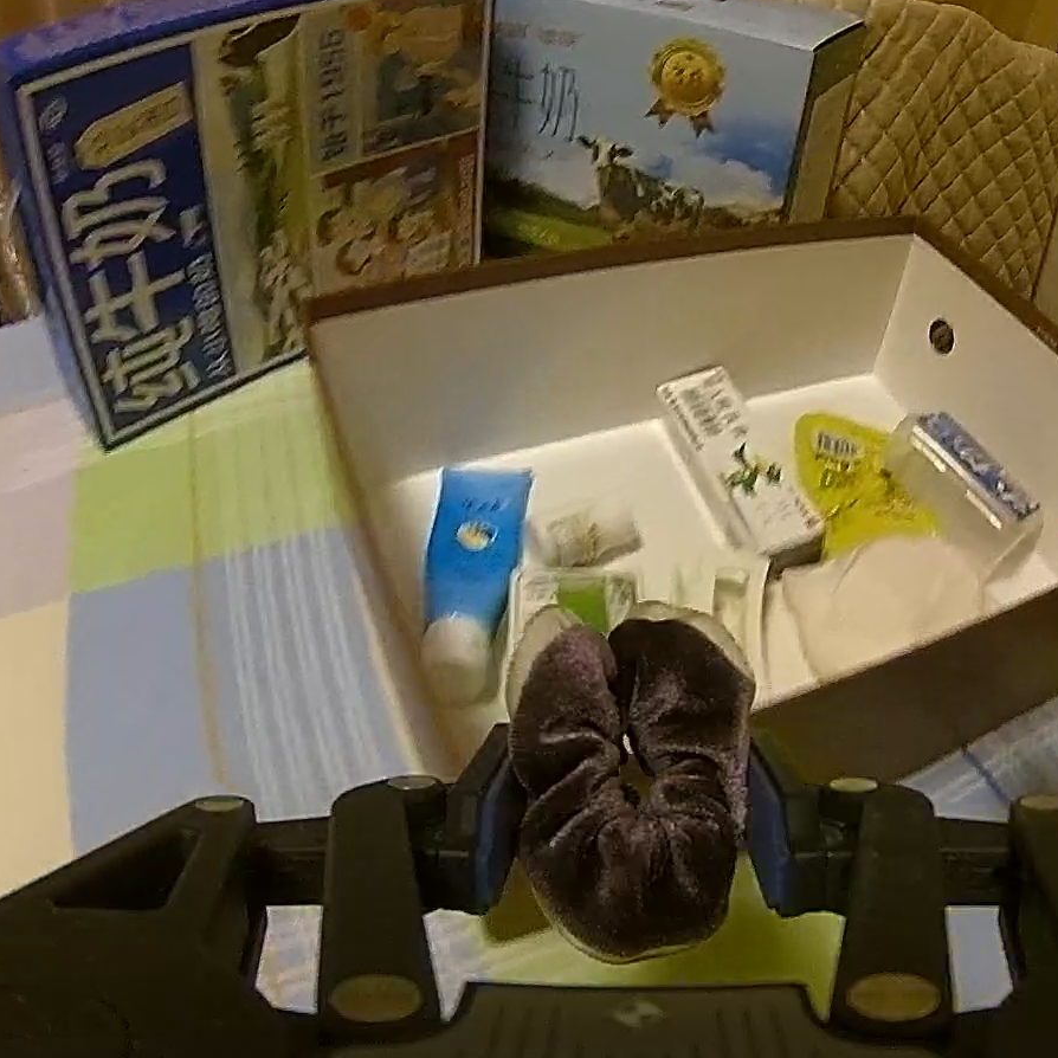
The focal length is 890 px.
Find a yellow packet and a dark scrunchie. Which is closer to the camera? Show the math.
Yellow packet: at (858, 498), depth ≈ 44.0 cm
Dark scrunchie: at (629, 866), depth ≈ 11.9 cm
Compare the depths: 11.9 < 44.0
Answer: dark scrunchie
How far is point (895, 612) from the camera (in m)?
0.364
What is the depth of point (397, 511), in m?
0.425
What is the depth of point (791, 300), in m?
0.469
